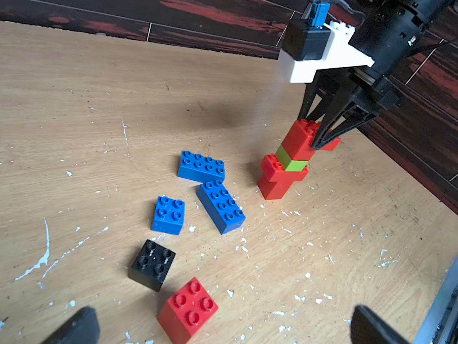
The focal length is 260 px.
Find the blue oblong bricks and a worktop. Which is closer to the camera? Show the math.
Blue oblong bricks: at (201, 167), depth ≈ 35.2 cm
Worktop: at (0, 138), depth ≈ 28.7 cm
Depths: 28.7 < 35.2
Answer: worktop
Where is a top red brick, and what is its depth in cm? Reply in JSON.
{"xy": [299, 135], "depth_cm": 32.4}
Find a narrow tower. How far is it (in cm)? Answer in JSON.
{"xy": [282, 174], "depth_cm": 35.4}
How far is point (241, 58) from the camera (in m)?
0.759
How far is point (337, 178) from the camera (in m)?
0.513
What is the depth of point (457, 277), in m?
0.454
